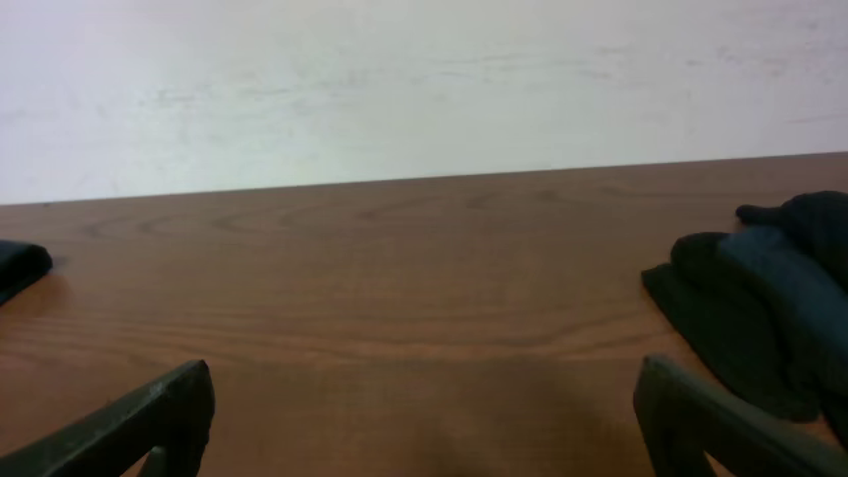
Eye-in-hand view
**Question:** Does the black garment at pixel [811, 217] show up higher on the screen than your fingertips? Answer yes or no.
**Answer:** yes

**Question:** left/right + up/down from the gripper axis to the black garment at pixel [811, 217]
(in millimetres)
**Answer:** 318 mm to the right / 59 mm down

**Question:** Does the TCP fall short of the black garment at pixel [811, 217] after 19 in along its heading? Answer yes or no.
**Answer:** no

